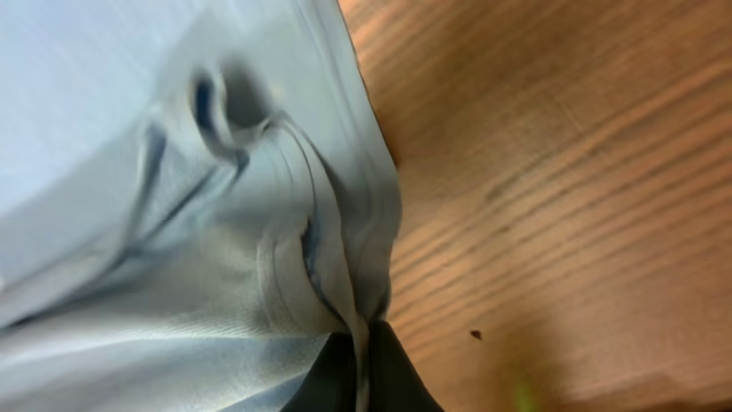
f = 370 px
Tell me: the surface at (514, 294) or the surface at (316, 380), which is nearer the camera?

Going with the surface at (316, 380).

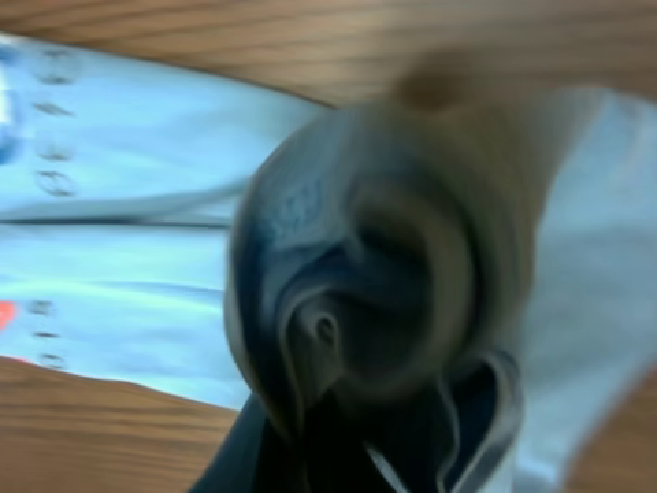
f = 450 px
Tell me: the surface at (99, 251) or the surface at (96, 377), which is nearer the camera?

Going with the surface at (99, 251).

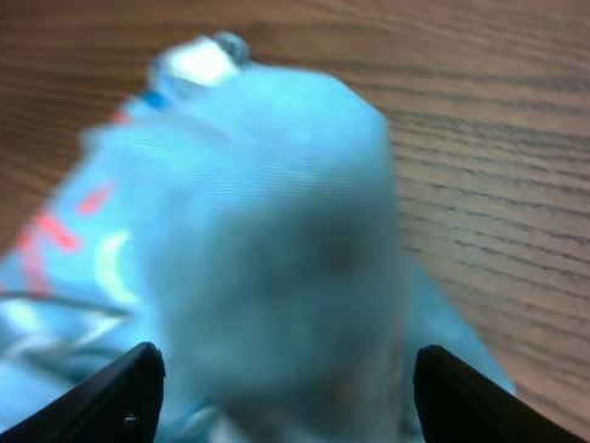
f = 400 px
Tell me: the surface at (481, 176) or the surface at (47, 78), which is nearer the camera?

Going with the surface at (481, 176).

